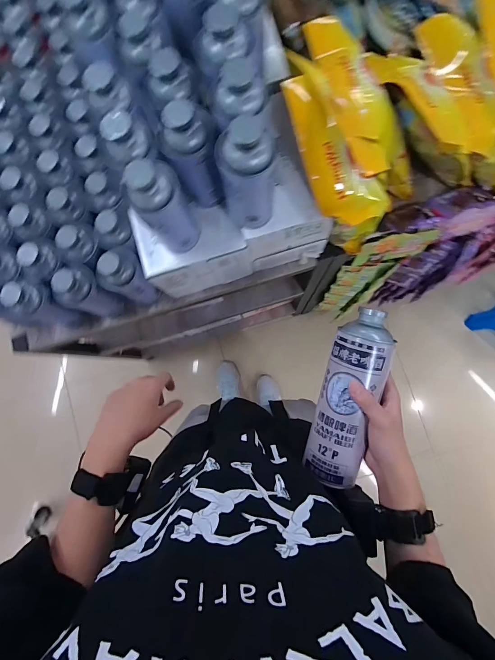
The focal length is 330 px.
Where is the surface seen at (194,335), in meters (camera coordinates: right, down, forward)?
(-0.240, 0.025, 1.481)

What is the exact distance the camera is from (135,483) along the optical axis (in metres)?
0.46

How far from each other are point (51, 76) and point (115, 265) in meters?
0.46

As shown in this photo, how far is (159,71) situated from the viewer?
462mm

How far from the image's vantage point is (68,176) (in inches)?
27.06

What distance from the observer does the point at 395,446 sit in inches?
16.63

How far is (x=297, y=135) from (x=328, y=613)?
593mm

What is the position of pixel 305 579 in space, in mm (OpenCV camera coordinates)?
(43, 186, 246)

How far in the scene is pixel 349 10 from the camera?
0.67m

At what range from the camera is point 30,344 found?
2.627 feet

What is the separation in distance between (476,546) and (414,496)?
2.03 metres

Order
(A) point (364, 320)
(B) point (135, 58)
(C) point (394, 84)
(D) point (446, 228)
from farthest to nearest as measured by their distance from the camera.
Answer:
(D) point (446, 228), (C) point (394, 84), (B) point (135, 58), (A) point (364, 320)

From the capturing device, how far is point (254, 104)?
45.0 centimetres

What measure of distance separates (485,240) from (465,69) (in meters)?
0.48

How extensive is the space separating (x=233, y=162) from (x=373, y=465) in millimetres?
451

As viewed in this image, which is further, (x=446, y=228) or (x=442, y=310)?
(x=442, y=310)

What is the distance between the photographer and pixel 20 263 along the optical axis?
65.2 cm

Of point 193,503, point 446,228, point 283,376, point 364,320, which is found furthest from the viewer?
point 283,376

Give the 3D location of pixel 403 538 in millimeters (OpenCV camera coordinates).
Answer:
(190, 254, 402)

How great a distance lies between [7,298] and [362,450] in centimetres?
68.0

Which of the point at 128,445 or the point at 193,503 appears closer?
the point at 193,503

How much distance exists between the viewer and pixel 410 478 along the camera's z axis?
41.6 centimetres

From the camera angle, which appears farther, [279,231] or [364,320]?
[279,231]
